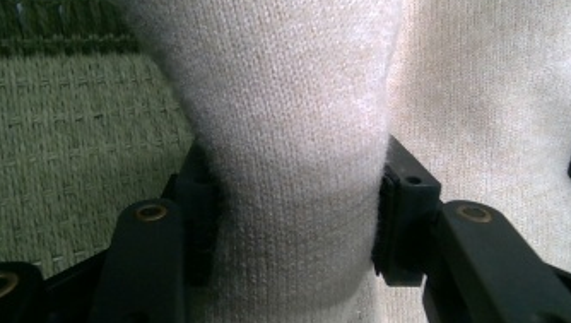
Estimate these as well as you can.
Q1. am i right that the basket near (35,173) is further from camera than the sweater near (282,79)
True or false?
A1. true

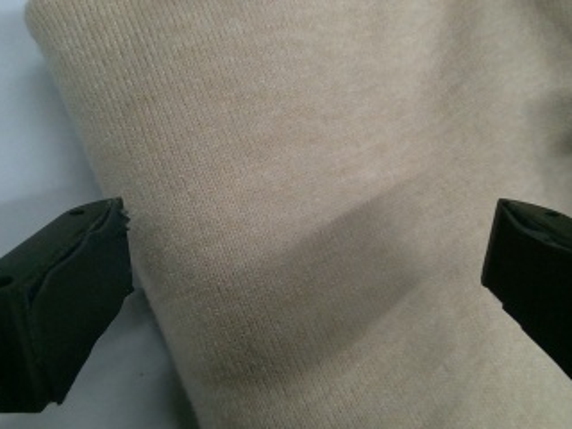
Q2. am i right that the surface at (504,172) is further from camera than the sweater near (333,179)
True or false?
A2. true

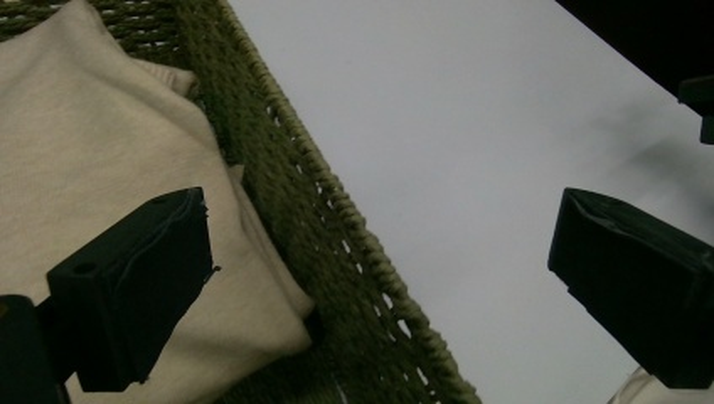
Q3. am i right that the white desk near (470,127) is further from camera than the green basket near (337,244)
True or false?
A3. true

